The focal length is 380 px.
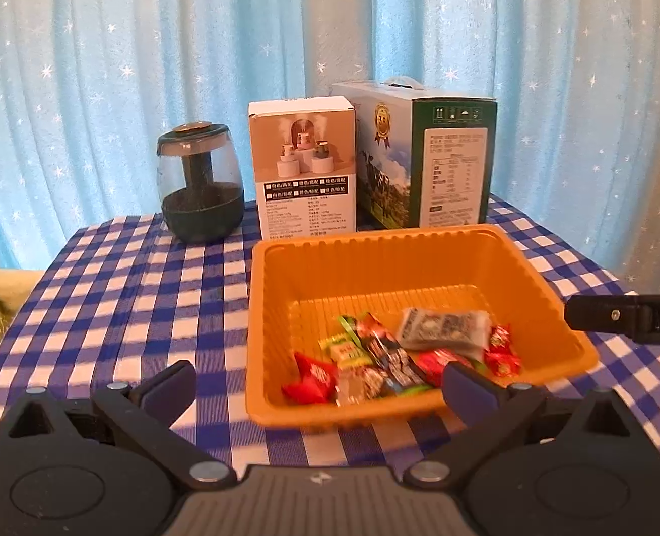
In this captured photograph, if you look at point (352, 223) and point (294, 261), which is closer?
point (294, 261)

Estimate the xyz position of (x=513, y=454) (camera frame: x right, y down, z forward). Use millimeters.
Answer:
(36, 36, 61)

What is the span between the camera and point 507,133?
75.7 cm

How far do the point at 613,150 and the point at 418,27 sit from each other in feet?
1.819

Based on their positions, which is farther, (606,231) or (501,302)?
(606,231)

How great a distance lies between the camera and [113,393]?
8.2 cm

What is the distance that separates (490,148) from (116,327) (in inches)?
19.71

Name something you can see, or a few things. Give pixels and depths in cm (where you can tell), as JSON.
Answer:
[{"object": "clear printed packet", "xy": [446, 329]}, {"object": "white product box", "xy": [303, 165], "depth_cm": 47.4}, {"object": "green milk carton box", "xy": [426, 155], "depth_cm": 41.4}, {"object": "dark glass humidifier", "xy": [200, 183]}, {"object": "orange plastic tray", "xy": [381, 241], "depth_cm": 38.9}]

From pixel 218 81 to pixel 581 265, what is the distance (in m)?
0.726

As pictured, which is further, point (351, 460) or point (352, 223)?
point (352, 223)

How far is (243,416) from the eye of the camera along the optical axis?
0.944 ft

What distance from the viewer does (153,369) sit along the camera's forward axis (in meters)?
0.324

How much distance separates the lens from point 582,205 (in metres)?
0.788

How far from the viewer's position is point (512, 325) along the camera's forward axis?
1.151 feet

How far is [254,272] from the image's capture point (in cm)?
34.0

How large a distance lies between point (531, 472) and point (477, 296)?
37.7 centimetres

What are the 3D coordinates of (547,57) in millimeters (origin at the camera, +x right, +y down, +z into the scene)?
(474, -457, 623)

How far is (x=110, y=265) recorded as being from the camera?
487 millimetres
